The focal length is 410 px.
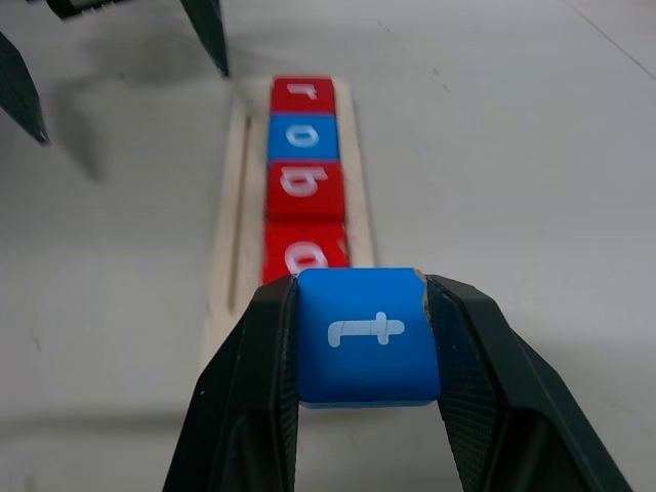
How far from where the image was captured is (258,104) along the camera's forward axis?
20.8cm

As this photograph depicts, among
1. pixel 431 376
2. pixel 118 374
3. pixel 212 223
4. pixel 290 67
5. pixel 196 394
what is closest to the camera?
pixel 196 394

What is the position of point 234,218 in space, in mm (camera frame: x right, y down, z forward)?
(-36, -11, 165)

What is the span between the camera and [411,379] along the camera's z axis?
82 millimetres

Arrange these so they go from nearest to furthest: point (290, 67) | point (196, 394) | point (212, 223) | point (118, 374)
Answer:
point (196, 394), point (118, 374), point (212, 223), point (290, 67)

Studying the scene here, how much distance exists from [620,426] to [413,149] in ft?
0.435

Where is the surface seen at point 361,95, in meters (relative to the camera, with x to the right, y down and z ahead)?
(0.020, -0.080, 0.215)

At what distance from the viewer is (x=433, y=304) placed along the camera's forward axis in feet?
0.294

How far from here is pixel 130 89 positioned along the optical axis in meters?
0.213

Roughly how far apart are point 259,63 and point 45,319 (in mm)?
167

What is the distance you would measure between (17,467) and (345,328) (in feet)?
0.349

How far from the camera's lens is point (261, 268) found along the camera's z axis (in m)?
0.149

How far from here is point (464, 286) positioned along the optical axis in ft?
0.289

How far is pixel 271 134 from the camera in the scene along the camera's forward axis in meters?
0.182

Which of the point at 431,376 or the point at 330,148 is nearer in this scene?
the point at 431,376

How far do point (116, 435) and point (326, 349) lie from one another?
80mm

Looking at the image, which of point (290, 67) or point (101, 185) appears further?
point (290, 67)

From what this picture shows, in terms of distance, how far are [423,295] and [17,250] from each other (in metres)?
0.156

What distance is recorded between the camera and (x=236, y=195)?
17.2cm

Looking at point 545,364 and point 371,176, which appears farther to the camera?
point 371,176

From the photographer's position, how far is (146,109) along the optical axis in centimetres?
20.5

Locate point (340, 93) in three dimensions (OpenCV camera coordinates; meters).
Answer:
(0.009, -0.080, 0.212)

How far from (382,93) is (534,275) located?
0.122 meters
